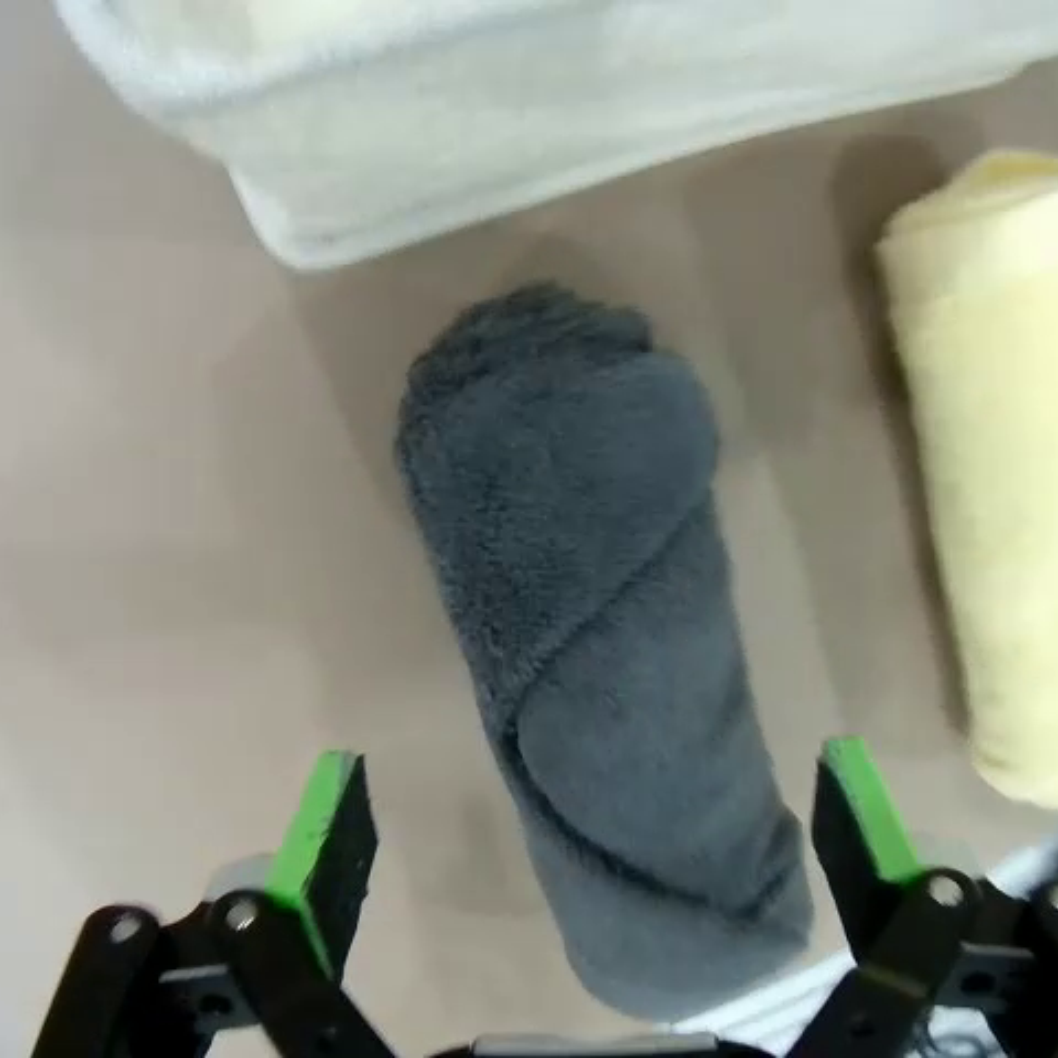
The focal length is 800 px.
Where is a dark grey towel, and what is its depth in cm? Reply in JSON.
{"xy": [583, 640], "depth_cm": 17.6}
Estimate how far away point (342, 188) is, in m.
0.147
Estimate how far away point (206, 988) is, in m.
0.088
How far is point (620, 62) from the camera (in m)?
0.125
